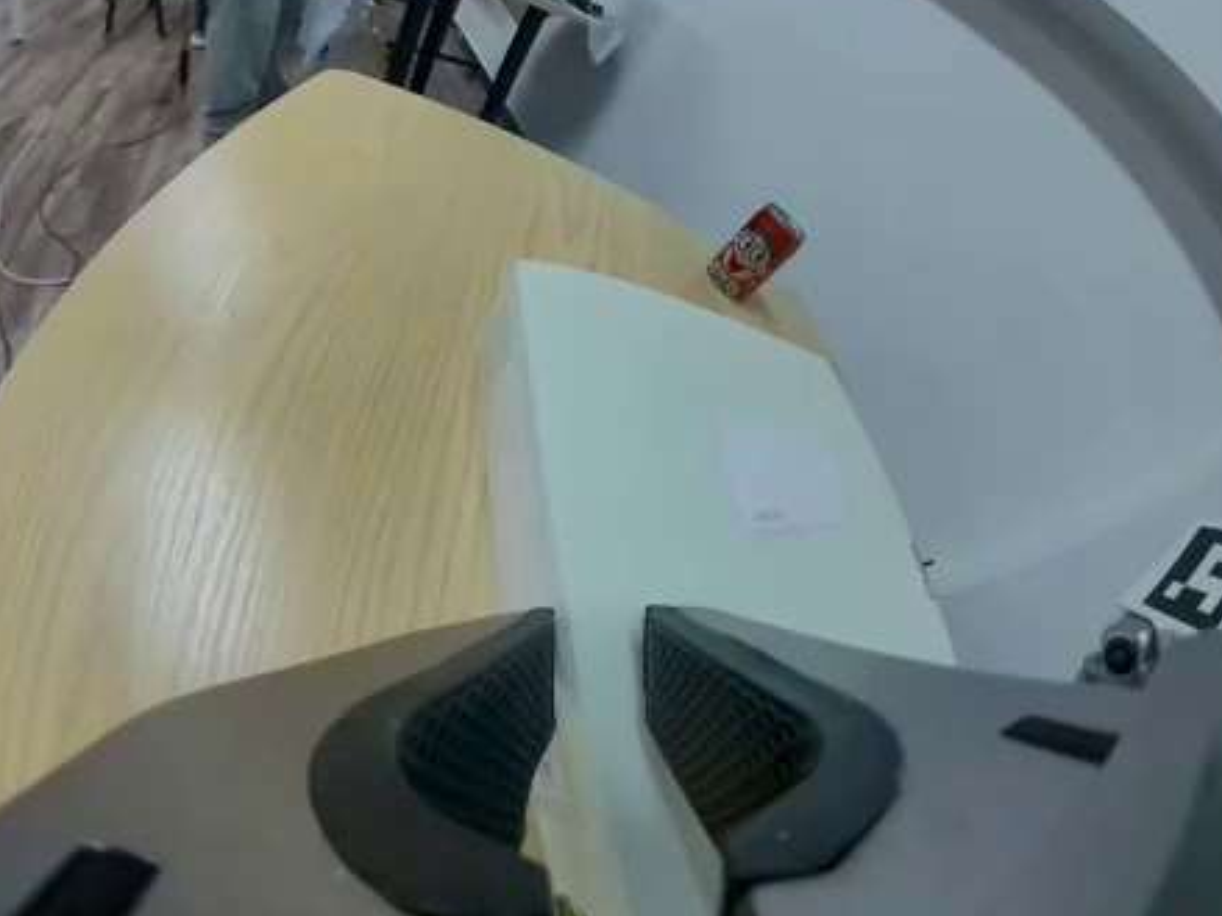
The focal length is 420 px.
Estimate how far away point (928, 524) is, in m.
0.75
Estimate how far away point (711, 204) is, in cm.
109.9
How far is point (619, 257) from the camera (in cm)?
32.8
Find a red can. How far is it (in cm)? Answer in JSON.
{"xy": [755, 249], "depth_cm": 35.8}
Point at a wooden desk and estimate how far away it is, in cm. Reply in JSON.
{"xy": [232, 444], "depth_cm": 12.5}
